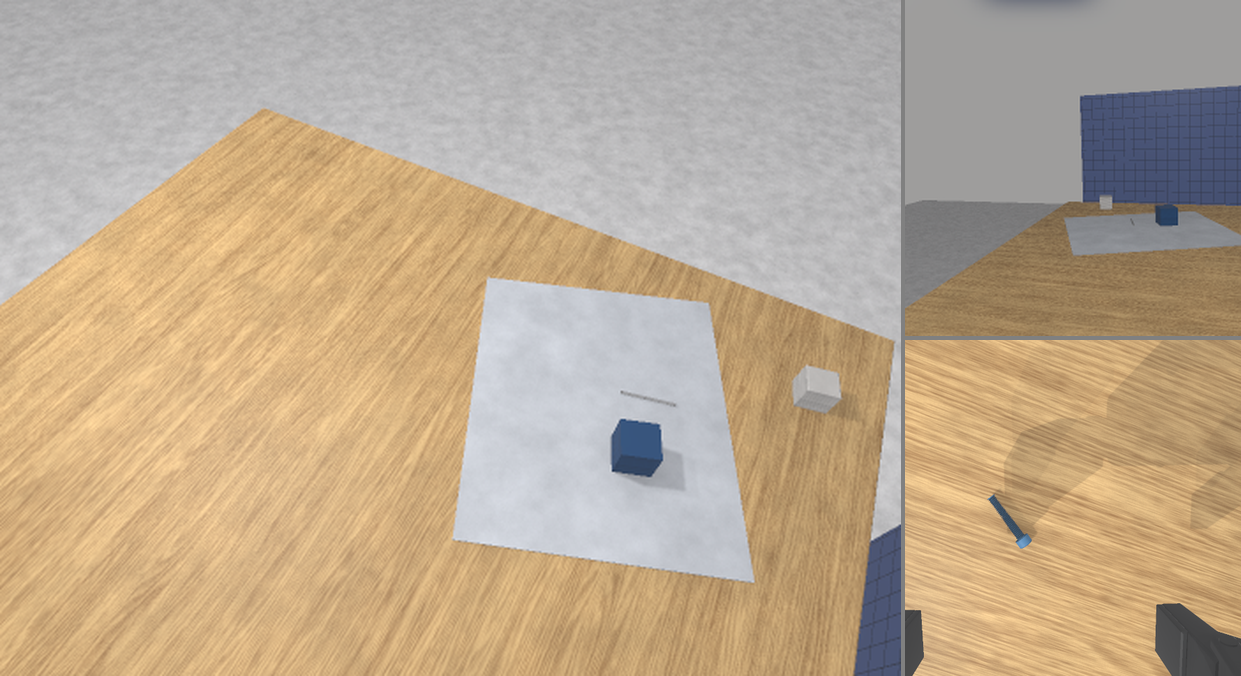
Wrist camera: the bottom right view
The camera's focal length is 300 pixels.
[request] What's the depth to the bolt at pixel [1011, 523]? Use inches. Digits only.
[reply] 6.2
[request] Tell me the distance from the viewpoint to the surface at [1130, 397]. Use inches. Digits only.
[reply] 6.4
[request] I want to know how far the surface at [1134, 572] is from the camera. Use inches. Digits only.
[reply] 6.9
[request] From the camera, how far is the surface at [1227, 410]? Use inches. Digits only.
[reply] 6.7
[request] camera to the surface at [1060, 498] distance pls
Use inches. Digits only.
[reply] 6.5
[request] Distance of the surface at [1013, 562] from the lens? Use inches. Digits only.
[reply] 6.5
[request] Find the distance between the surface at [1080, 542] and the camera. Use inches. Digits only.
[reply] 6.6
